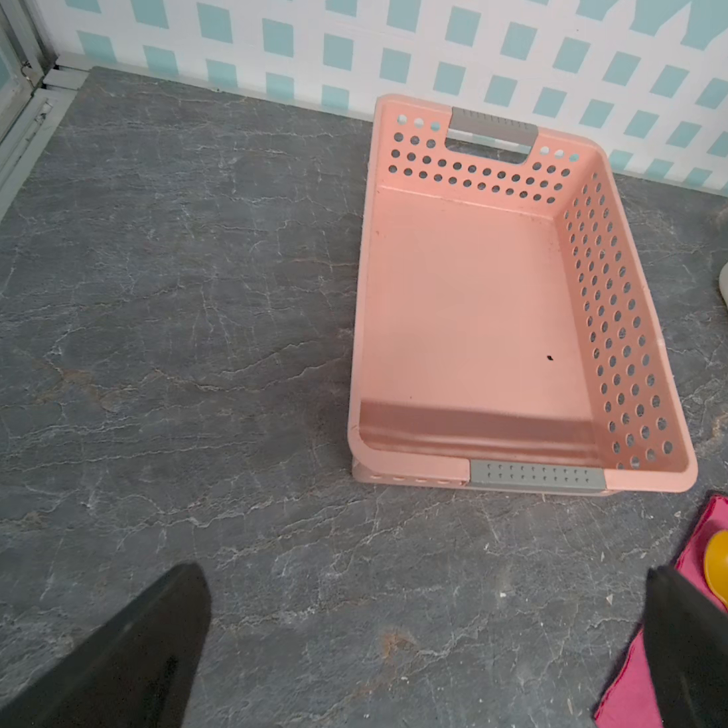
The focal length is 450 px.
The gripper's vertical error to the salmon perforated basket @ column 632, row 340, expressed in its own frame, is 0.063 metres down.
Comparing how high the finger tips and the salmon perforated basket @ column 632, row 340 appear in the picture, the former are lower.
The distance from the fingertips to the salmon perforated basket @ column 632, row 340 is 0.291 metres.
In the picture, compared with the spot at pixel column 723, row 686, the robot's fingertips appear higher.
